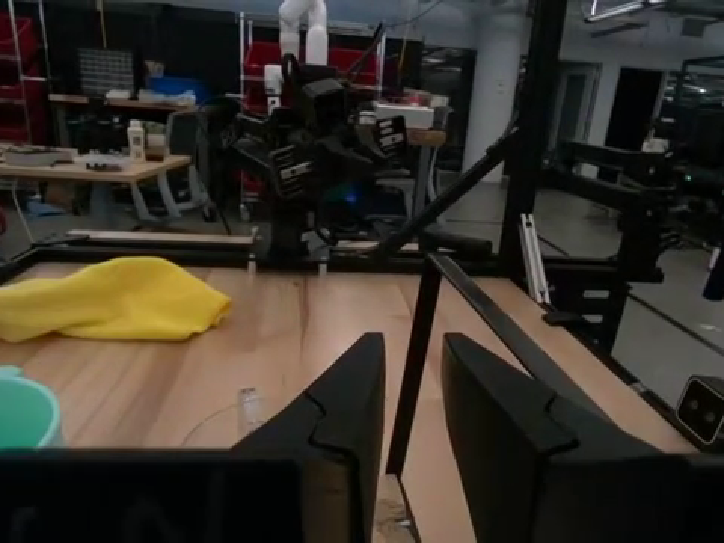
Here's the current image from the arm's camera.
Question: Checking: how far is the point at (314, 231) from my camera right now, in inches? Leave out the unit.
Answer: 31.2

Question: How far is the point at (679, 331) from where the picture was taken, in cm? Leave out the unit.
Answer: 278.2

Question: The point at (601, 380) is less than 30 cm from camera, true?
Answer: no

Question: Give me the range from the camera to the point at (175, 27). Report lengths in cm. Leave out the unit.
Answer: 380.4

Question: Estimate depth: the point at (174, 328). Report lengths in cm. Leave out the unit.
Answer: 52.7

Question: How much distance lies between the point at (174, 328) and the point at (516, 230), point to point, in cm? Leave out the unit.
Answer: 53.8

